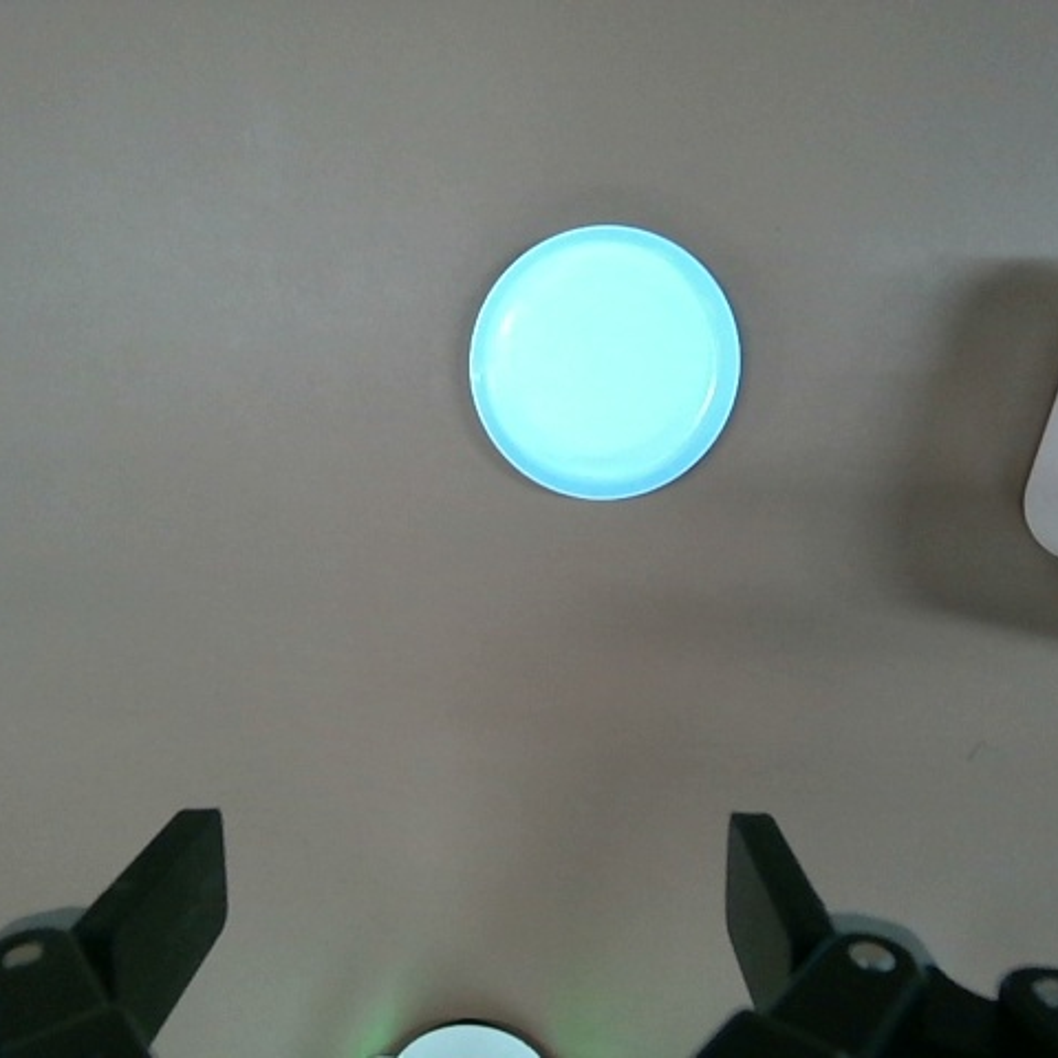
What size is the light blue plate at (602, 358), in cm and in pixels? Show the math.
Physical size ≈ 18.4 cm
Edges: (544, 483), (665, 240)
Size in the image = √((665 − 544)² + (483 − 240)²) = 271 px
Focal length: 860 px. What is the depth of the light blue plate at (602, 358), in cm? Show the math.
Depth = focal length × physical size ÷ size in the image = 860 × 18.4 ÷ 271 = 58.4 cm
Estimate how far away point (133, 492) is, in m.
0.631
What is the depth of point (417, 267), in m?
0.595
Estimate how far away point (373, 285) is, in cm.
59.8
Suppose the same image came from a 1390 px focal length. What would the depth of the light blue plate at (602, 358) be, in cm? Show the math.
Depth = focal length × physical size ÷ size in the image = 1390 × 18.4 ÷ 271 = 94.4 cm
